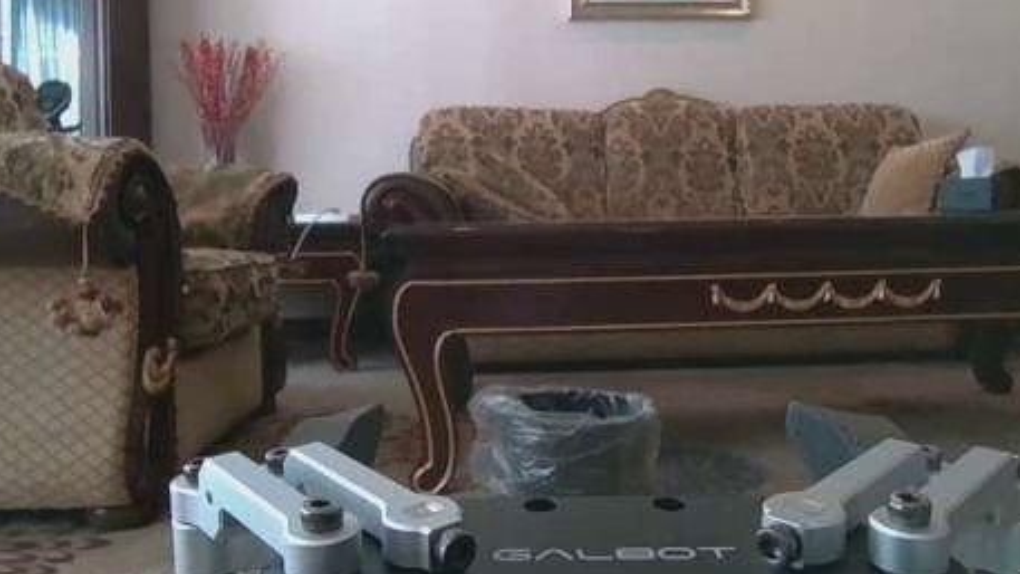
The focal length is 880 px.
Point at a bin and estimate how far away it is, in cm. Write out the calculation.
Location: (563, 438)
Edges: (476, 442), (659, 442)
Apparent size = 659 - 476 = 183 px
Real size ~ 24.5 cm
Distance = focal length * real size / apparent size = 880 * 24.5 / 183 = 117.8 cm
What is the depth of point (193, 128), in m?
3.702
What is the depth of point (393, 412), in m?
2.312
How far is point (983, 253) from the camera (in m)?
1.686
